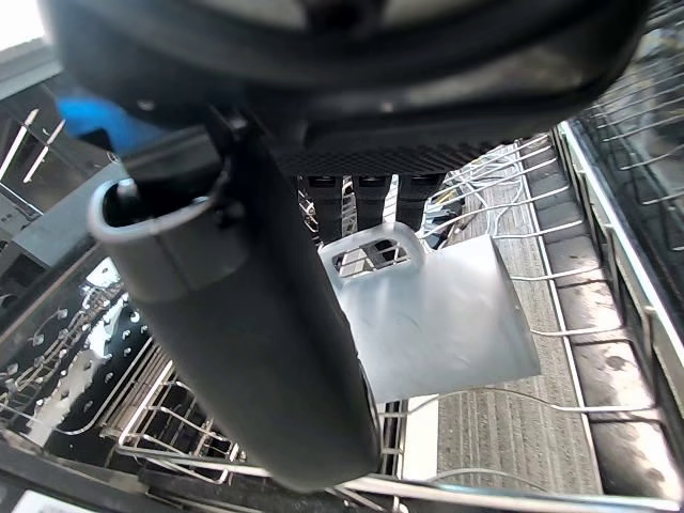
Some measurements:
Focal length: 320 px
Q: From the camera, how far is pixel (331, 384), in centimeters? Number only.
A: 7.3
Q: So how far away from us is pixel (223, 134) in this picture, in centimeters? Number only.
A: 5.4
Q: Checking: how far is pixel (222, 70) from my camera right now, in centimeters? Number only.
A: 4.8
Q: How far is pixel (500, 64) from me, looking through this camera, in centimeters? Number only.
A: 4.8
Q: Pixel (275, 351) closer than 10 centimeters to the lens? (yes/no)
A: yes
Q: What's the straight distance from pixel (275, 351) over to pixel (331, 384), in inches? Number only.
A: 0.7
